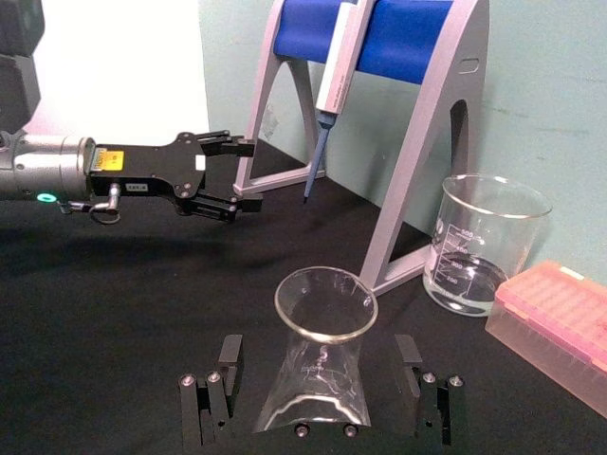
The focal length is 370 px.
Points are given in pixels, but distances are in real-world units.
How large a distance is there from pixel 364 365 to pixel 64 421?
0.746 ft

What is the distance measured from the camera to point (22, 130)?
304mm

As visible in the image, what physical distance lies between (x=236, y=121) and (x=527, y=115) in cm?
69.1

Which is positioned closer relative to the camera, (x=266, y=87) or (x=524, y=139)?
(x=524, y=139)

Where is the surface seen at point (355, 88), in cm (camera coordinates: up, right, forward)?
(20.7, 8.0, 55.3)

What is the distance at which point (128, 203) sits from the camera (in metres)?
0.54

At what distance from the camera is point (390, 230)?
0.36 metres

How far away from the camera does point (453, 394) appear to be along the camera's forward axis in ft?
0.43

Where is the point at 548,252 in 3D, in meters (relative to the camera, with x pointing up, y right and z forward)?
(-0.026, 0.253, 0.379)

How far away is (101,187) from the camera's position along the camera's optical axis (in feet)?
1.07

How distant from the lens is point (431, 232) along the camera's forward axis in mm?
504

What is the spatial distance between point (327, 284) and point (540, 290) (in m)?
0.24

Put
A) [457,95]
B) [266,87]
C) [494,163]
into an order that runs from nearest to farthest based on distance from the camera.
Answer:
[457,95] → [494,163] → [266,87]

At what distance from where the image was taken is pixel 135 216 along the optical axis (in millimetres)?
509

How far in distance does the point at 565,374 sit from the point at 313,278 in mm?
256

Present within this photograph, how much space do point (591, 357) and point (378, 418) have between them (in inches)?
6.53

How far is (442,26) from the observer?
1.024ft

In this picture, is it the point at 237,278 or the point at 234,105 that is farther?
the point at 234,105

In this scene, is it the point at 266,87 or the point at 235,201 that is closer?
the point at 235,201

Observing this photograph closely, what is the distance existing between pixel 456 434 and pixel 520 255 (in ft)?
0.87

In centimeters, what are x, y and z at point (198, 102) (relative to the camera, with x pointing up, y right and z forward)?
(35.0, -28.7, 104.4)

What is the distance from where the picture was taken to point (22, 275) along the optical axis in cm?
39.4

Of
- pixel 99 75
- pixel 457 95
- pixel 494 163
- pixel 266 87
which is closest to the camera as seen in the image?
pixel 457 95
